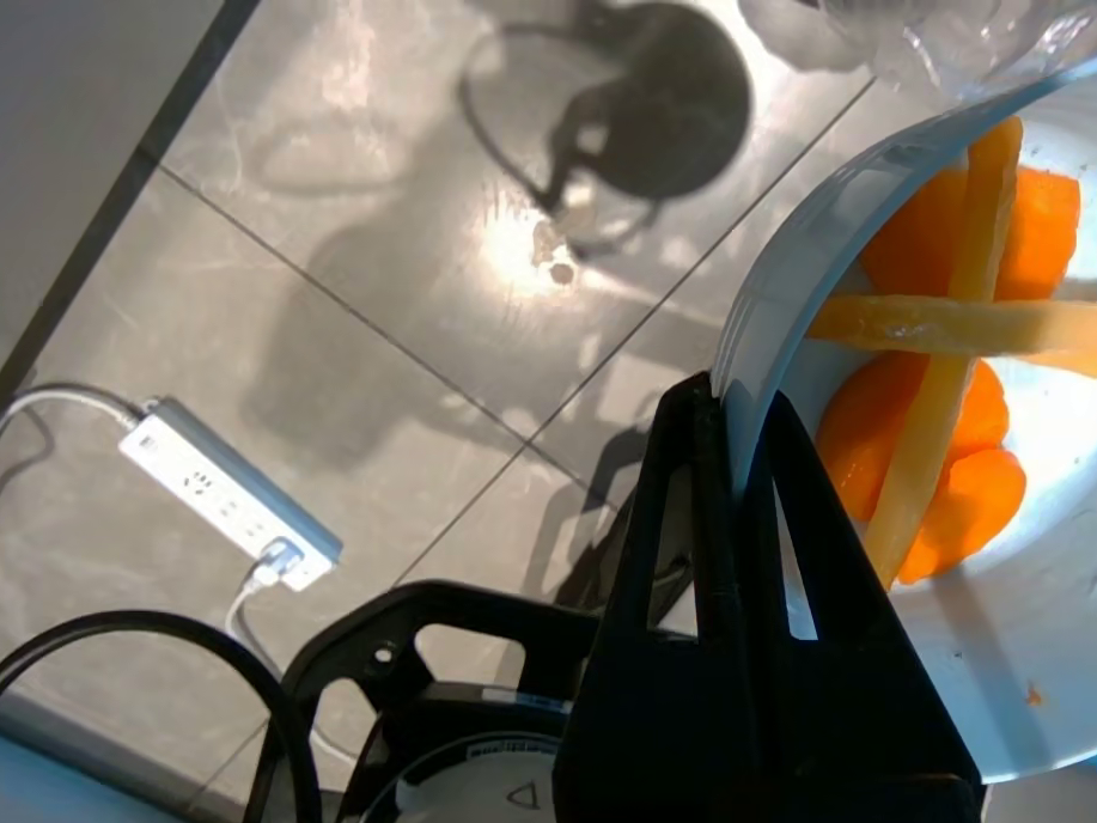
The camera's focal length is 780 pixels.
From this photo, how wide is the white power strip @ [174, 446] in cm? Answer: 6.5
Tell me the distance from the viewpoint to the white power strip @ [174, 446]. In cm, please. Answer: 67.6
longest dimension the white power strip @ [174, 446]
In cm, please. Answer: 20.7
